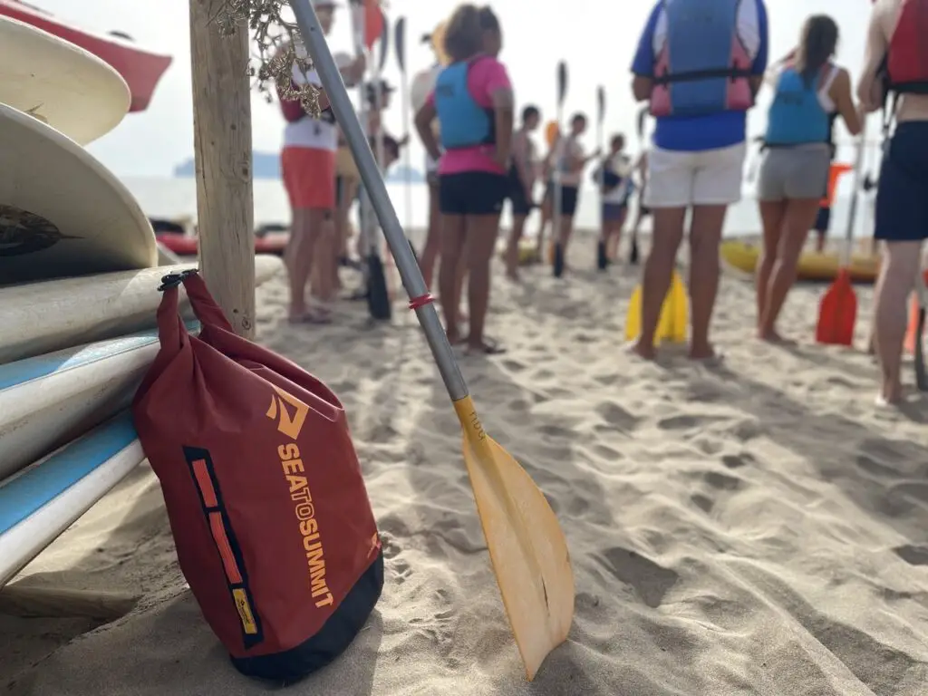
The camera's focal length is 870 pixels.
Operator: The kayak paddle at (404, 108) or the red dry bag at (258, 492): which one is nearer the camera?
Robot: red dry bag
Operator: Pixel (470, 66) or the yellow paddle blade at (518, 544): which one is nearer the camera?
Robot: yellow paddle blade at (518, 544)
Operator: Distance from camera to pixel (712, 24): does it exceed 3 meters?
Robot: Nope.
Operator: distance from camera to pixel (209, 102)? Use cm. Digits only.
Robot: 140.3
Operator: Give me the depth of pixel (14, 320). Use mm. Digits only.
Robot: 1224
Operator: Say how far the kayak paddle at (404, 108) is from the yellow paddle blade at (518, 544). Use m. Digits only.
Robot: 2.676
